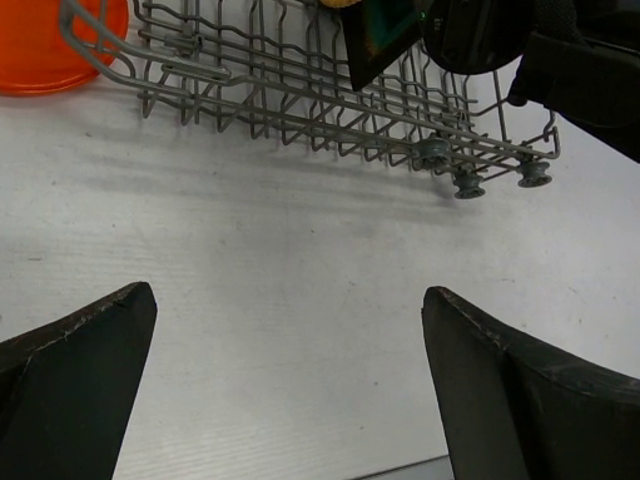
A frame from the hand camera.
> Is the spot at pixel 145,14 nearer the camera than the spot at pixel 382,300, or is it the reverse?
The spot at pixel 145,14
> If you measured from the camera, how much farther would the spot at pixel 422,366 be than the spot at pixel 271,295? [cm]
Around 6.1 cm
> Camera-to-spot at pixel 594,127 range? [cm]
Around 22.6 cm
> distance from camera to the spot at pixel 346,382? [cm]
Around 40.5 cm
